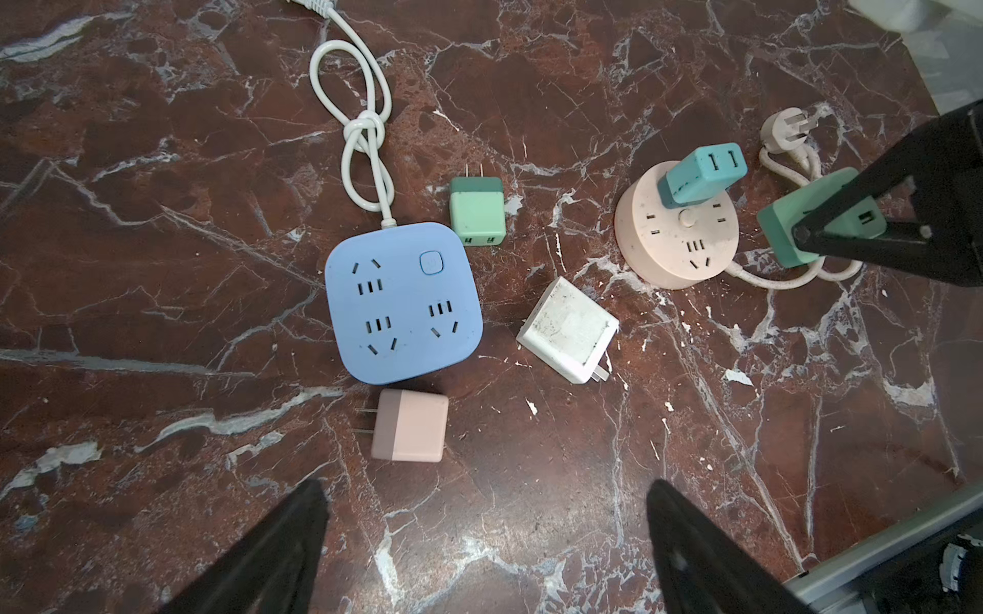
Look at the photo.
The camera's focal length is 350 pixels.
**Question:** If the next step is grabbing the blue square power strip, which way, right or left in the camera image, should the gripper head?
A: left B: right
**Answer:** A

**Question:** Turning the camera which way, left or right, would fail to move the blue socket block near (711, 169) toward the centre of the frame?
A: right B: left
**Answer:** B

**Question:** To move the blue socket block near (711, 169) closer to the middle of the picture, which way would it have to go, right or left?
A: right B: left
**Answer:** B

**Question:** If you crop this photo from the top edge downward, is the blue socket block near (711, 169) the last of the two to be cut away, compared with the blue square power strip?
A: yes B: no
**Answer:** B

